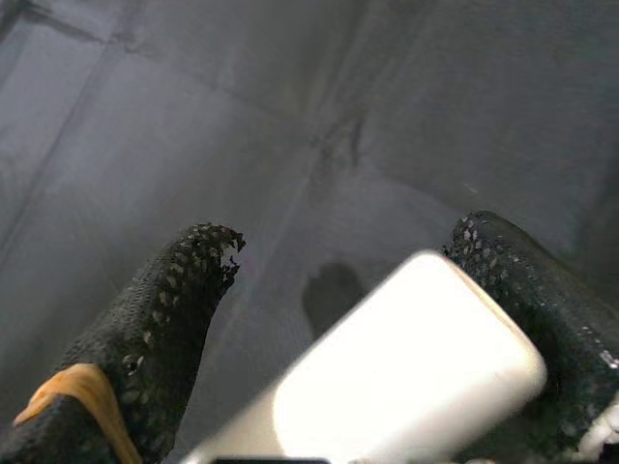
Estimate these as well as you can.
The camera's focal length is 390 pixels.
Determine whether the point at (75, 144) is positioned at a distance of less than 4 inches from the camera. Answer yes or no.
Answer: No.
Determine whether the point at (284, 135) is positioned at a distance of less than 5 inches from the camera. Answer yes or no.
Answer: No.
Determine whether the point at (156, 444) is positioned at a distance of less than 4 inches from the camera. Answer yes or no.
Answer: Yes.
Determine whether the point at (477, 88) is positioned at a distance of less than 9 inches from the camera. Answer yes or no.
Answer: Yes.
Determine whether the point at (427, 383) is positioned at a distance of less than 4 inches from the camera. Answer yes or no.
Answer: Yes.
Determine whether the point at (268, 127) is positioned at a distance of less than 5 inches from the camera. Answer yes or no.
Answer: No.
